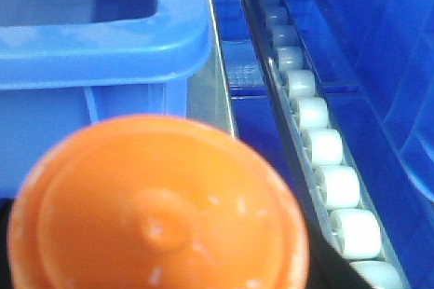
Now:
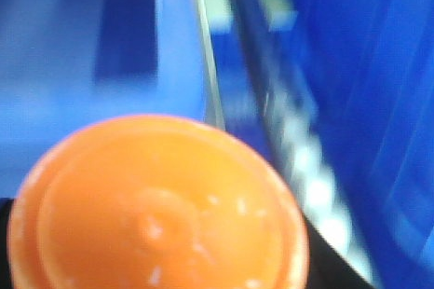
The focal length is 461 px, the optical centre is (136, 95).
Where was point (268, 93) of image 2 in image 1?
[274, 50]
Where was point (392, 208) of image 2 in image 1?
[403, 163]
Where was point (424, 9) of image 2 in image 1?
out of view
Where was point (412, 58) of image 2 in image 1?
[428, 4]
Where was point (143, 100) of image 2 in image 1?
[141, 42]
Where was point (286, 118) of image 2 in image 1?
[292, 75]
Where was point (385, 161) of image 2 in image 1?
[396, 115]
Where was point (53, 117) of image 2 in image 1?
[42, 63]
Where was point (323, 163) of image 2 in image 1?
[331, 120]
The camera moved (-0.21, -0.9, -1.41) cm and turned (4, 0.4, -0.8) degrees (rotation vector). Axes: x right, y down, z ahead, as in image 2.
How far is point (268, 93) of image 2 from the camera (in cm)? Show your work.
In image 1: (274, 50)
Lens distortion: small
With the camera's turn undone = (274, 50) rotated by (-4, -0.4, 0.8) degrees = (270, 84)
Disparity in y = 84 − 93 = -9 px, too small to triangulate
Depth ≈ 45.8 cm
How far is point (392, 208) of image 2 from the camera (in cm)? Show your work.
In image 1: (403, 163)
Lens distortion: small
With the camera's turn undone = (403, 163) rotated by (-4, -0.4, 0.8) degrees = (401, 200)
Disparity in x = 401 − 392 = 9 px, too small to triangulate
Depth ≈ 32.0 cm
